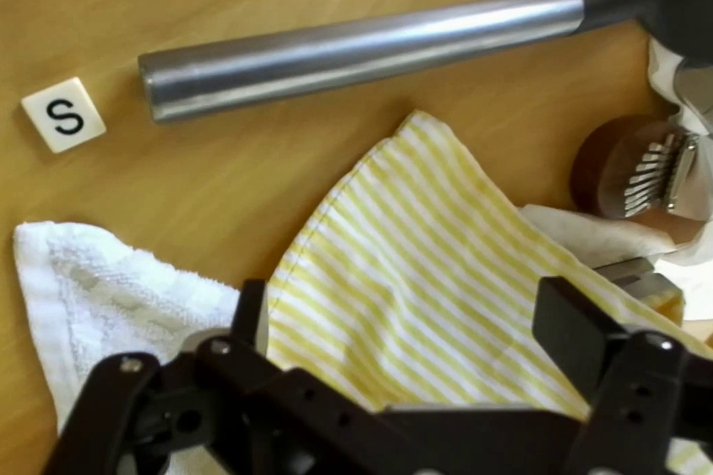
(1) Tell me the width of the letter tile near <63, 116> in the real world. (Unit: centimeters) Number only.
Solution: 1.9
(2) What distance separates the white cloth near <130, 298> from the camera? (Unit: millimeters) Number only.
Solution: 182
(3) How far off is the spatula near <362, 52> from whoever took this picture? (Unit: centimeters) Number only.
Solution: 16.2
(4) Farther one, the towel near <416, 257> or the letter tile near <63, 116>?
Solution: towel
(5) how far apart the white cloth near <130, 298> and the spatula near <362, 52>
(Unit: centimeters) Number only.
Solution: 11.8
